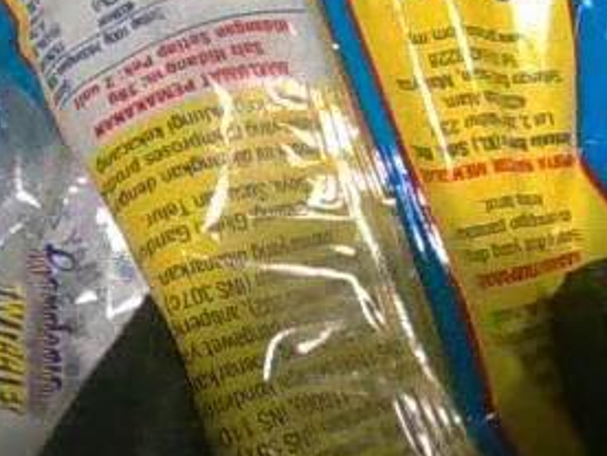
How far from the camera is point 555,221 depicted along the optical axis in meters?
0.103

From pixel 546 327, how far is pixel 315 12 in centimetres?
4.3

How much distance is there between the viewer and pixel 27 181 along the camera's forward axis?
110mm

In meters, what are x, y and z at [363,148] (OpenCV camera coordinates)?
(0.007, -0.008, 0.096)

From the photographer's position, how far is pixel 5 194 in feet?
0.364

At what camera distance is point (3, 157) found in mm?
113

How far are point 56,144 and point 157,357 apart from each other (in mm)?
35

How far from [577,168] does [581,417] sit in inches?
1.31

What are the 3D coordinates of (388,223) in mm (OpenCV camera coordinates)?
(9, 0, 94)

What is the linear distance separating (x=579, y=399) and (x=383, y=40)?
45mm

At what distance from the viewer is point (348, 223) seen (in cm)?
9.3

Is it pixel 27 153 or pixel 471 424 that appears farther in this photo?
pixel 27 153

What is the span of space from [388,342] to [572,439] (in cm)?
2.2

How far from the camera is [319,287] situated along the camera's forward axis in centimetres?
9.1

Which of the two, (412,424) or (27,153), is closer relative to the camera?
(412,424)

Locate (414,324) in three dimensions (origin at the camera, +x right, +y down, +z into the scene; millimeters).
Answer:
(12, 10, 92)

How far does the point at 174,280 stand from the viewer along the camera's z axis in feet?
0.296

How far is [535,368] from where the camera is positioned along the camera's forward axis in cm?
9.4

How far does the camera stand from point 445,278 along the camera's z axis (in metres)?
0.095

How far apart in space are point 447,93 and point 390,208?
17 millimetres
